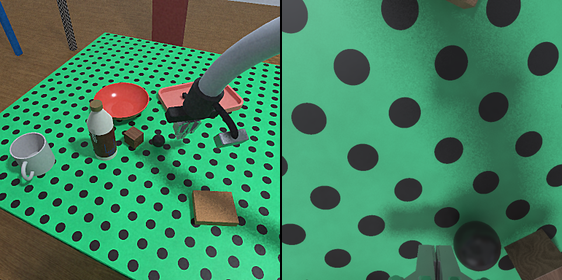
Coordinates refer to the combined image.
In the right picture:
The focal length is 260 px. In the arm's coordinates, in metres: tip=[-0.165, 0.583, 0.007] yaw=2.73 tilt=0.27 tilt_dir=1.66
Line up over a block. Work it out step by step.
Block: pixel (538, 258)
Where the gripper would land: (420, 202)
Error right in the picture ≈ 0.103 m
Error up in the picture ≈ -0.049 m
Picture right, in the arm's axes = (cos(yaw), sin(yaw)) = (cos(2.73), sin(2.73)) = (-0.916, 0.400)
Picture up, in the arm's axes = (-sin(yaw), cos(yaw)) = (-0.400, -0.916)
Move = error right × picture right + error up × picture up = 0.103 × (-0.916, 0.400) + (-0.049) × (-0.400, -0.916) = (-0.075, 0.086) m
New position = tip + move = (-0.165, 0.583) + (-0.075, 0.086) = (-0.240, 0.669) m
Length of the move = √((-0.075)² + 0.086²) = 0.114 m
Lined up already (within 0.02 m)? 0.114 ≥ 0.02, so no
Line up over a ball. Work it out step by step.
Ball: pixel (476, 245)
Where the gripper would land: (420, 202)
Error right in the picture ≈ 0.041 m
Error up in the picture ≈ -0.020 m
Picture right, in the arm's axes = (cos(yaw), sin(yaw)) = (cos(2.73), sin(2.73)) = (-0.916, 0.400)
Picture up, in the arm's axes = (-sin(yaw), cos(yaw)) = (-0.400, -0.916)
Move = error right × picture right + error up × picture up = 0.041 × (-0.916, 0.400) + (-0.020) × (-0.400, -0.916) = (-0.030, 0.035) m
New position = tip + move = (-0.165, 0.583) + (-0.030, 0.035) = (-0.195, 0.618) m
Length of the move = √((-0.030)² + 0.035²) = 0.046 m
Lined up already (within 0.02 m)? 0.046 ≥ 0.02, so no
